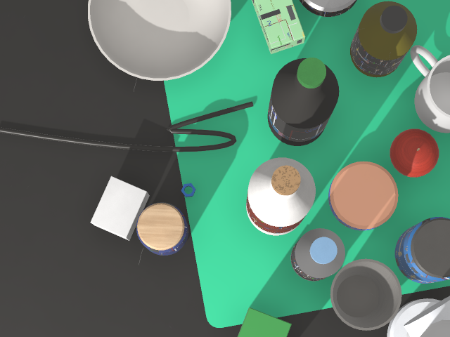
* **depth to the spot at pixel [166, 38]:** 1.7 m
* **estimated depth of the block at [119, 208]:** 1.6 m
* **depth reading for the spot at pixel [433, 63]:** 1.6 m
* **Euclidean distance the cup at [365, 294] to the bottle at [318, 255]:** 0.2 m
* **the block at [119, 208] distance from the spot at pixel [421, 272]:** 0.4 m
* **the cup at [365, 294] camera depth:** 1.6 m
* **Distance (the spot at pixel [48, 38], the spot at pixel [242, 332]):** 0.5 m
